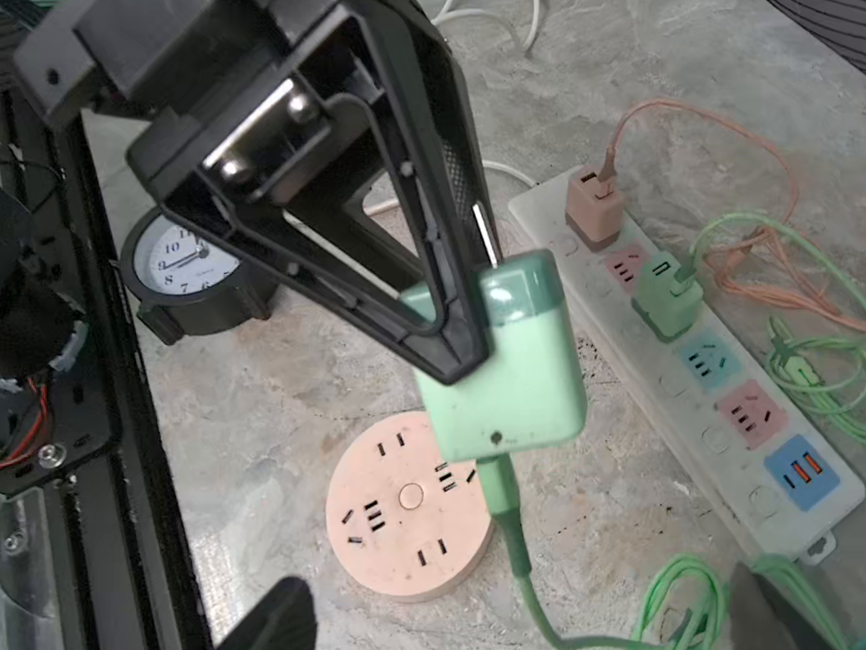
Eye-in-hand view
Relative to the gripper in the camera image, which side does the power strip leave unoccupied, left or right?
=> left
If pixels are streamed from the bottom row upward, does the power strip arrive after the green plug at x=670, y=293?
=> no
